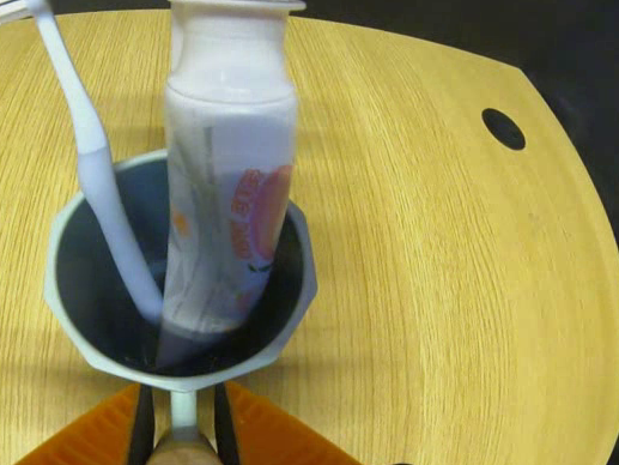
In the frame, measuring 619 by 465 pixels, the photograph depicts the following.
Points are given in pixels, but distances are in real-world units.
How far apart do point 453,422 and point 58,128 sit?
35.6 cm

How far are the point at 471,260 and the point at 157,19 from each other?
365mm

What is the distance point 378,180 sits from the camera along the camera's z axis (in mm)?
276

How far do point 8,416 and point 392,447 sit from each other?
22.1 centimetres

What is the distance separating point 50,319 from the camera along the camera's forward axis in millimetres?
166

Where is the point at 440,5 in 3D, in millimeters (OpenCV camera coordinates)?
(166, -259, 325)

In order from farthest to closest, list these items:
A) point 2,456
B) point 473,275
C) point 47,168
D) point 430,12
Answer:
point 430,12 → point 473,275 → point 47,168 → point 2,456

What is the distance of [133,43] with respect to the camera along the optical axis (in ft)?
0.899

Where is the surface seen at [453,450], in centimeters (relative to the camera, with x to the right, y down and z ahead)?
(11.4, 15.9, 20.8)

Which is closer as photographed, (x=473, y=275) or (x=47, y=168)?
(x=47, y=168)

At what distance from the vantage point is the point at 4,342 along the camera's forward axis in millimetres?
150

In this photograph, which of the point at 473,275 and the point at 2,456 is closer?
the point at 2,456

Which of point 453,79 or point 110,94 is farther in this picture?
point 453,79

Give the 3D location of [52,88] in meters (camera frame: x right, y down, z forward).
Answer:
(-0.191, -0.132, 0.228)

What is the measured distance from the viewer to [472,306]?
0.836ft

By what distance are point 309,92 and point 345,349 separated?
0.221m

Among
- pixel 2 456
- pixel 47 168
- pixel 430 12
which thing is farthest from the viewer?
pixel 430 12

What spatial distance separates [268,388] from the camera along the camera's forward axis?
0.623 feet

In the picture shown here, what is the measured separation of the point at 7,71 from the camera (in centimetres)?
22.3

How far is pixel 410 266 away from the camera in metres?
0.252

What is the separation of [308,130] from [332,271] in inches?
4.78

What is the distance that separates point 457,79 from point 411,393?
35.3cm

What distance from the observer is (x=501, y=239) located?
0.955 ft
